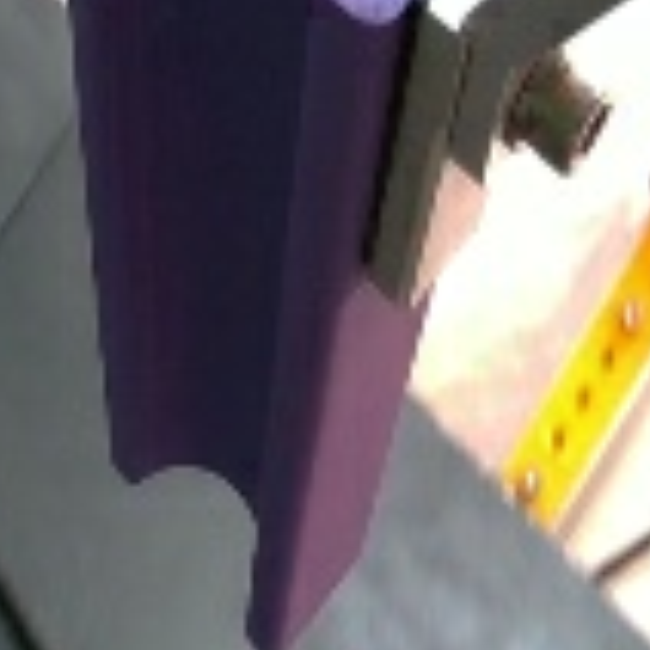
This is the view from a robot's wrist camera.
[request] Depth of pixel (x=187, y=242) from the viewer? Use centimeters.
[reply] about 20.1 centimetres
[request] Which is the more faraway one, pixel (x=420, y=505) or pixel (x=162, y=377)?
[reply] pixel (x=420, y=505)
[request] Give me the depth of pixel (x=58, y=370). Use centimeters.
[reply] about 44.1 centimetres
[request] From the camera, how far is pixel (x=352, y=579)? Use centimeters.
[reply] about 41.0 centimetres
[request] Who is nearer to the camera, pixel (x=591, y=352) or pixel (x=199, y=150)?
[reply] pixel (x=199, y=150)
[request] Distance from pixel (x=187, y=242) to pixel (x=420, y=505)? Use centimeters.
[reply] about 25.8 centimetres
